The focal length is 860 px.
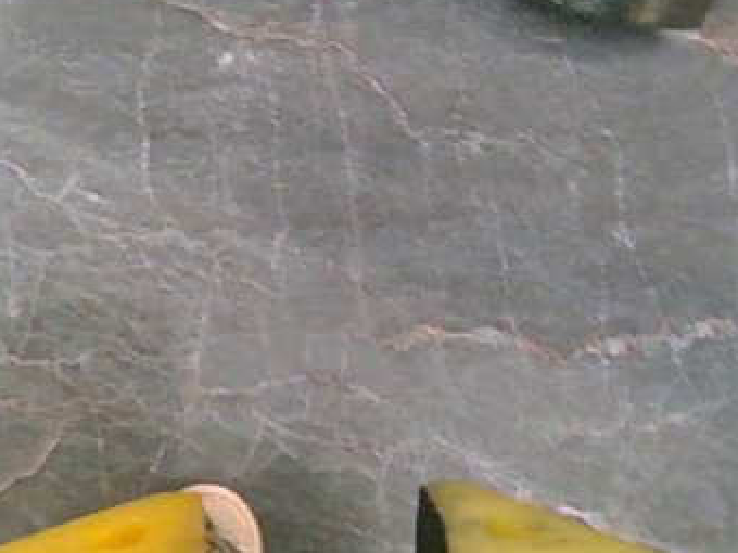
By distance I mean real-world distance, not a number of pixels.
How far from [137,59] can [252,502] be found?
0.198 feet

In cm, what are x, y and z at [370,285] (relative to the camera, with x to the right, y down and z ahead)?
(0.0, 0.1, 12.0)

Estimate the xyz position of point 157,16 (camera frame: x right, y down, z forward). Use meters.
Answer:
(-0.029, -0.036, 0.113)

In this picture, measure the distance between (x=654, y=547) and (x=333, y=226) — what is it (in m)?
0.066

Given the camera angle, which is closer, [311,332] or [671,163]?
[311,332]

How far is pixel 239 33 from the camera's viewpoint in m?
0.117

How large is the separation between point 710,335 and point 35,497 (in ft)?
0.332

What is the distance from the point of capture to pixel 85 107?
0.109 meters

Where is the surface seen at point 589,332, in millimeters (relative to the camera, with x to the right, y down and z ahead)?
(32, 8, 130)

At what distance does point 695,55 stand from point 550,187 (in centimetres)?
3.8

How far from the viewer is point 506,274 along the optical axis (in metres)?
0.127

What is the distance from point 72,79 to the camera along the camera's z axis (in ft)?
0.356

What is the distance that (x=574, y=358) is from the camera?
0.129 metres

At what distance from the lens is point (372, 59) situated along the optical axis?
0.407 feet

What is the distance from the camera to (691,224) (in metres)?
0.139

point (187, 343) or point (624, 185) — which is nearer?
point (187, 343)

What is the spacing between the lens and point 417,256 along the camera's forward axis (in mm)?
123

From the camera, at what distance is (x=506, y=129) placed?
0.427ft

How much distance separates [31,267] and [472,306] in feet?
0.199

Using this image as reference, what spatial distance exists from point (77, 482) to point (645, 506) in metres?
0.080
